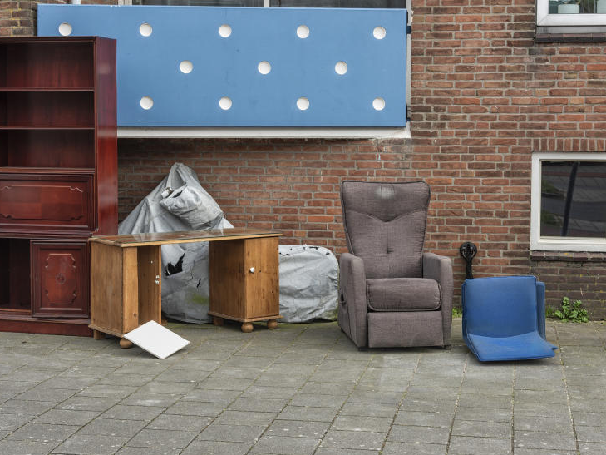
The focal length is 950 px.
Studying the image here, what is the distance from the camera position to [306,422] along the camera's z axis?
4.79 meters

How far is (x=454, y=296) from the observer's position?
7915 millimetres

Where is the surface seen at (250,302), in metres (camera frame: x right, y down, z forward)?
(-0.39, 0.56, 7.09)

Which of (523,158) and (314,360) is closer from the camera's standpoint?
(314,360)

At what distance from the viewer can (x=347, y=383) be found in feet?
18.5

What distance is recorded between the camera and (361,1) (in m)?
8.18

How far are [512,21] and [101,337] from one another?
407cm

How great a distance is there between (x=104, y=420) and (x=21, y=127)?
2998 millimetres

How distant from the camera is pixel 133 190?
820cm

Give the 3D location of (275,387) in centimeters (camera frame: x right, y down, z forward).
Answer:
(-16, 93, 553)

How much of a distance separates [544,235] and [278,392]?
3.32 m

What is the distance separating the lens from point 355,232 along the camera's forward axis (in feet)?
23.0

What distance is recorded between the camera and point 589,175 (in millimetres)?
7699

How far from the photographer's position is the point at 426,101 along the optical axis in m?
7.77

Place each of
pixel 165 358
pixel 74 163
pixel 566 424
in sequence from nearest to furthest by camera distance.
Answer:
1. pixel 566 424
2. pixel 165 358
3. pixel 74 163

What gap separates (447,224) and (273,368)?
8.15 ft

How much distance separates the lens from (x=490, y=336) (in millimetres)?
6515

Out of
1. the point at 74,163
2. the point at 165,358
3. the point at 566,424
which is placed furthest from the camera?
the point at 74,163

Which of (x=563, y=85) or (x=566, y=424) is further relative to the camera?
(x=563, y=85)

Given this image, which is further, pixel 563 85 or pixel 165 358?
pixel 563 85

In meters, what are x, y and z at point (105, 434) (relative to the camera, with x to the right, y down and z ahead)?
(-0.95, 1.00, 4.57)

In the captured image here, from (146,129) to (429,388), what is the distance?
355cm

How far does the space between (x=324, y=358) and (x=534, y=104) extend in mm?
2874
